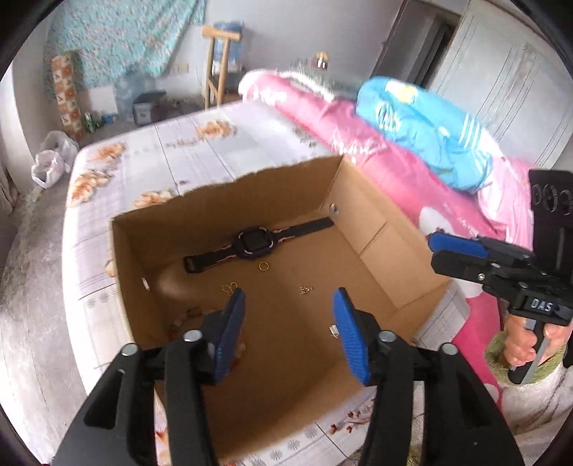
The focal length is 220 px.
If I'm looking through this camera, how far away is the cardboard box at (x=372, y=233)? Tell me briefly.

Roughly 28.6 centimeters.

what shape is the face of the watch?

The watch face is round.

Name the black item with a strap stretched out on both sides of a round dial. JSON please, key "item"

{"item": "wristwatch"}

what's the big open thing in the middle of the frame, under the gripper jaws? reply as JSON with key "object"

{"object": "cardboard box"}

